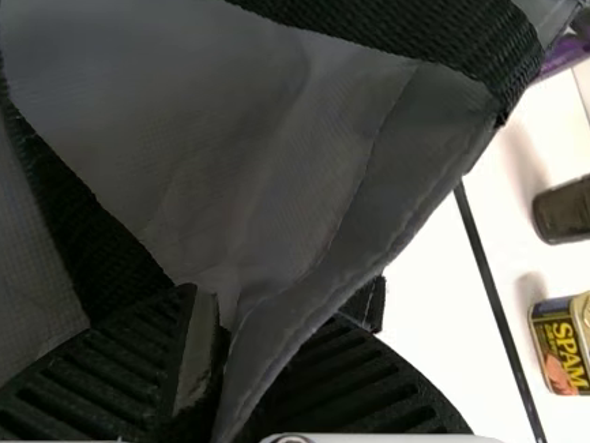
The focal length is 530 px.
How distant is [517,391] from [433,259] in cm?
15.0

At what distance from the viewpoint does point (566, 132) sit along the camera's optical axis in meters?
0.661

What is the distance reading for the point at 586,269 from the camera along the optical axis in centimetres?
61.5

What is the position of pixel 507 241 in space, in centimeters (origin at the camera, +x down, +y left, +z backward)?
(2.1, -21.1, -54.0)

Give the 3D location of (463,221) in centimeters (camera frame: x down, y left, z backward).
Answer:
(0.1, -15.8, -50.7)

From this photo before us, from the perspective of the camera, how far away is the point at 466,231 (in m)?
0.507

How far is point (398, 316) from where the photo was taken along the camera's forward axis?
1.404 ft

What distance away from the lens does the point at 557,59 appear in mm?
526

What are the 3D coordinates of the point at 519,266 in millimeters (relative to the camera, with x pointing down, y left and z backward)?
(46, -225, -542)

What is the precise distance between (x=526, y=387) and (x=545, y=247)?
6.22 inches

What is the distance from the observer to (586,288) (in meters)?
0.605

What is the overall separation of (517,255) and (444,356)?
0.158 metres

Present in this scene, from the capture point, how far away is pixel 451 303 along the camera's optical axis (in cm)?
46.8

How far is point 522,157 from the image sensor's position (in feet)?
1.946

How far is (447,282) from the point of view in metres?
0.472
